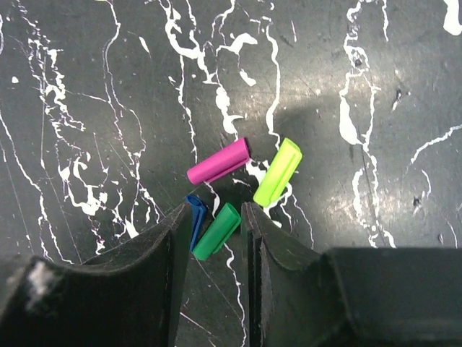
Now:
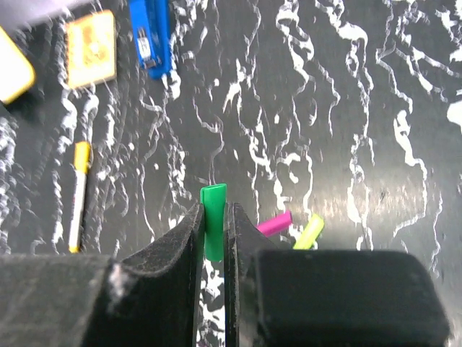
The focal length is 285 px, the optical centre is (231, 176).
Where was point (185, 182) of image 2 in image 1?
[68, 104]
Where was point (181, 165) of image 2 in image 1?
[56, 75]
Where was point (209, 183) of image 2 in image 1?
[110, 104]
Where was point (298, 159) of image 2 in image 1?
[253, 41]
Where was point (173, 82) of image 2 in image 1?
out of view
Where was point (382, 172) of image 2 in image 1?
[399, 55]
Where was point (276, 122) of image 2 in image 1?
out of view
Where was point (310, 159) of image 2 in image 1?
[275, 41]
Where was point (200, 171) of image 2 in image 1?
[90, 84]
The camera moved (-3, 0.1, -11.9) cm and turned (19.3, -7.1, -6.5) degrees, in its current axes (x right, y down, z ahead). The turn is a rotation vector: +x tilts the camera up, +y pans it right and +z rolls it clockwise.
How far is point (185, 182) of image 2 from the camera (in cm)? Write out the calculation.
Same point in image 1: (68, 104)
Lens distortion: small
Corrected for the turn = (68, 104) rotated by (-19.3, 7.1, 6.5) degrees = (120, 188)
Disparity in x = 120 - 185 = -65 px
Pixels from centre = 120 - 231 = -111 px
Depth = (focal length × move right - pixels from centre × move ahead) / disparity = (285 × (-3) - (-111) × (-11.9)) / (-65) = (-855 - 1320.9) / (-65) = -2175.9 / (-65) = 33.5 cm
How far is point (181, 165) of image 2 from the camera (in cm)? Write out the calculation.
Same point in image 1: (56, 75)
Lens distortion: small
Corrected for the turn = (56, 75) rotated by (-19.3, 7.1, 6.5) degrees = (116, 163)
Disparity in x = 116 - 181 = -65 px
Pixels from centre = 116 - 231 = -115 px
Depth = (focal length × move right - pixels from centre × move ahead) / disparity = (285 × (-3) - (-115) × (-11.9)) / (-65) = (-855 - 1368.5) / (-65) = -2223.5 / (-65) = 34.2 cm
